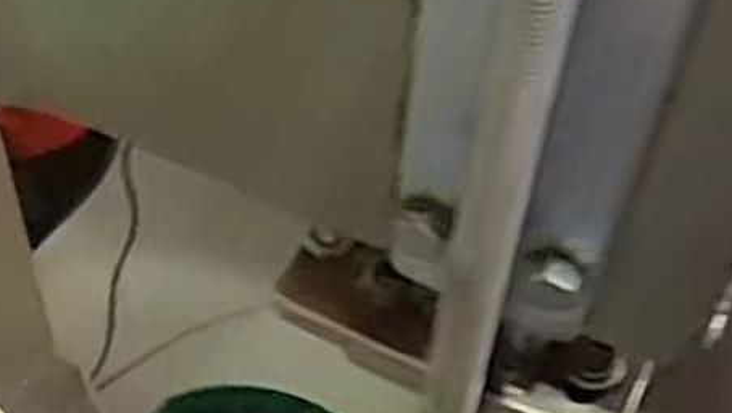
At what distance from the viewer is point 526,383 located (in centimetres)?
25.7

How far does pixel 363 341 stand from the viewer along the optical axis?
0.862 feet

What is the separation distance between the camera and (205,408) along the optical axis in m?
0.687

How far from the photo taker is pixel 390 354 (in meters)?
0.262

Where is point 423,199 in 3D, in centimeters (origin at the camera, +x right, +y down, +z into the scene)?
(1.0, -0.1, 22.6)

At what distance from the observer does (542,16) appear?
0.176 m

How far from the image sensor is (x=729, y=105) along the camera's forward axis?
0.185 m

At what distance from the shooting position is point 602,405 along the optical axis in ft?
0.836

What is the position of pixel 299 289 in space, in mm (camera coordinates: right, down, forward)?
(-15, 18, 268)

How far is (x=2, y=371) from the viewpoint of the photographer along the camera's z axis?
0.632m

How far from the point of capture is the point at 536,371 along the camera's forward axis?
25.6 cm
